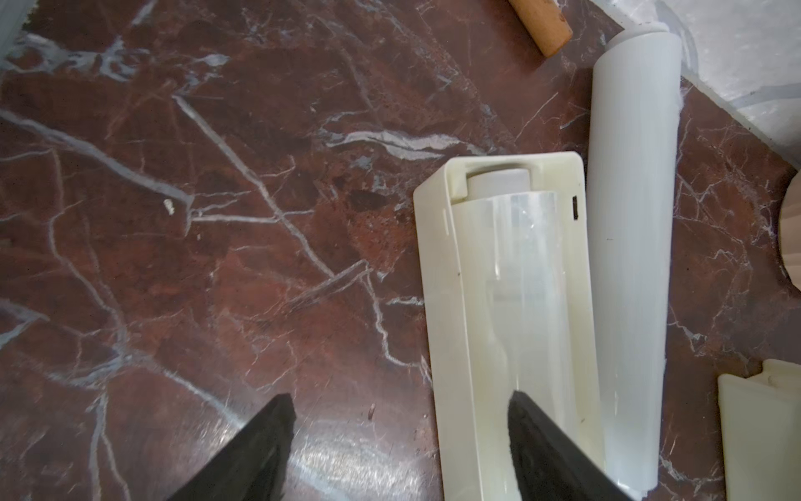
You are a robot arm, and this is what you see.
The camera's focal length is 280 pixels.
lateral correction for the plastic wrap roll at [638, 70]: right
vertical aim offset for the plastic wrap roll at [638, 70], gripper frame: up by 105 millimeters
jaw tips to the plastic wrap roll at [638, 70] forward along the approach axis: 180 millimeters
